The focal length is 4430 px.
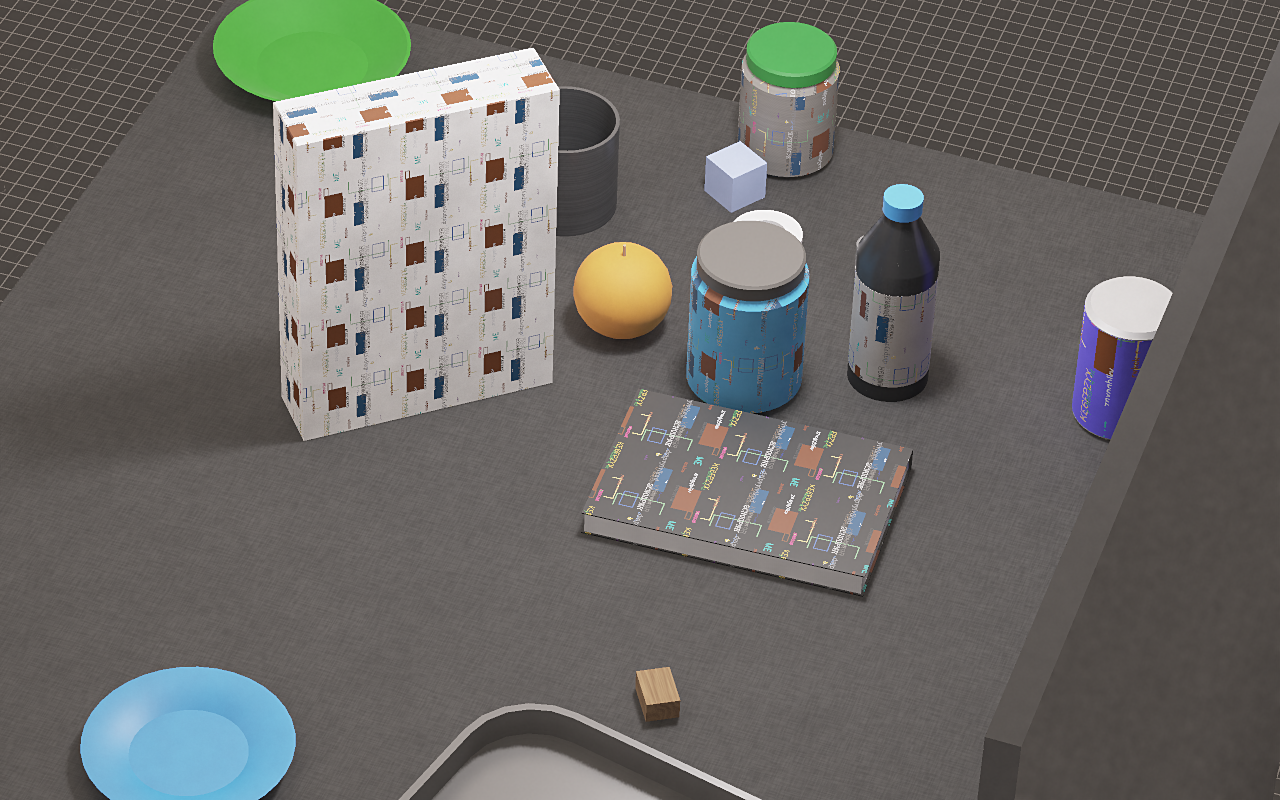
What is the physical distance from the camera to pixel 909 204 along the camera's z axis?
10.874 feet

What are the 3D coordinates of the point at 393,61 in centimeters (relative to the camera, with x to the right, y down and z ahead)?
(-20.6, -28.2, 369.2)

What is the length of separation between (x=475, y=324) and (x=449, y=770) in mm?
409

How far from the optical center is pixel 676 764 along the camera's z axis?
3.079m

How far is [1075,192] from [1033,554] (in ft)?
1.436

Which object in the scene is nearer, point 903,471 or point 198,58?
point 903,471

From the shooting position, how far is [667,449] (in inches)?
131.30

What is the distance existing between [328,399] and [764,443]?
33.1 cm

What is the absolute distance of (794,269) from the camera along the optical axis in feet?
10.927

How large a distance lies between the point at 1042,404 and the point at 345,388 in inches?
21.21

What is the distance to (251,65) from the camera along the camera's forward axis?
370.1 centimetres

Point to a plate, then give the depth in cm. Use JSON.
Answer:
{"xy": [309, 46], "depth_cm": 372.7}

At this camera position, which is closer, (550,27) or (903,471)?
(903,471)

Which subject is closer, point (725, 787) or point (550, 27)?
point (725, 787)

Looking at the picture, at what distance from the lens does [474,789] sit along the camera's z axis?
308.8 cm

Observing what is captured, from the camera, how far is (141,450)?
3.346m

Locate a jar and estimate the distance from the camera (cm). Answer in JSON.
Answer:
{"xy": [789, 98], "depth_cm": 355.8}

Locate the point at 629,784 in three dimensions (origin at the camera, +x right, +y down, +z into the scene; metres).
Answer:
(-0.007, 0.269, 3.096)

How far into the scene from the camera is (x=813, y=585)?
325.8 centimetres
